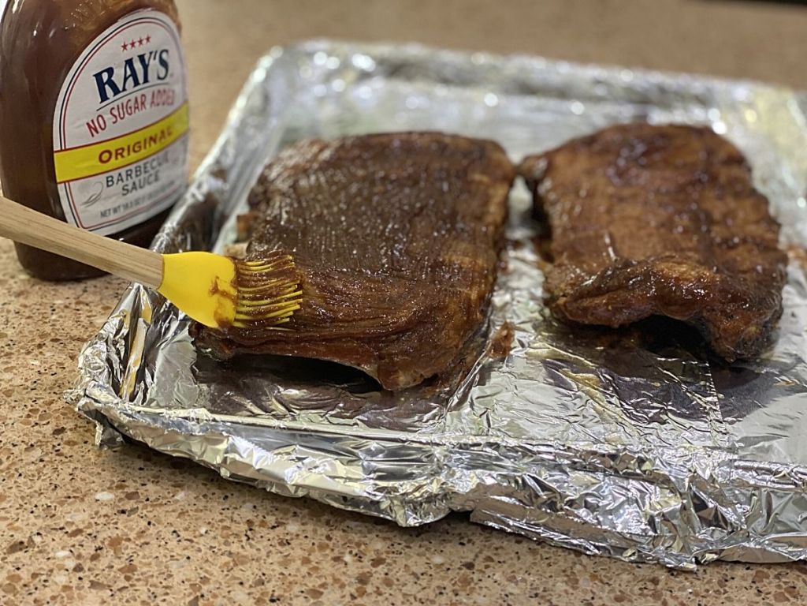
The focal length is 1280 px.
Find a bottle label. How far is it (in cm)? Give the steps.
Position in the image: (123, 126)
Endpoints: (102, 234), (145, 9)
Size in pixels = sqrt((145 - 102)^2 + (234 - 9)^2) = 229 px
Actual size ≈ 10.4 cm
Depth = focal length * actual size / size in pixels = 1280 * 10.4 / 229 = 58.1 cm
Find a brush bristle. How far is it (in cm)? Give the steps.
Position in the image: (266, 292)
Endpoints: (254, 328), (280, 253)
Size in pixels = sqrt((280 - 254)^2 + (328 - 253)^2) = 79 px
Actual size ≈ 3.4 cm
Depth = focal length * actual size / size in pixels = 1280 * 3.4 / 79 = 55.1 cm
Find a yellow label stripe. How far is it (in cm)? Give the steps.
Position in the image: (121, 148)
Endpoints: (57, 173), (187, 123)
Size in pixels = sqrt((187 - 57)^2 + (173 - 123)^2) = 139 px
Actual size ≈ 6.4 cm
Depth = focal length * actual size / size in pixels = 1280 * 6.4 / 139 = 58.9 cm
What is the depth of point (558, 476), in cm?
51.6
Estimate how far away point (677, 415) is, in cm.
56.0
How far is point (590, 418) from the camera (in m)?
0.555
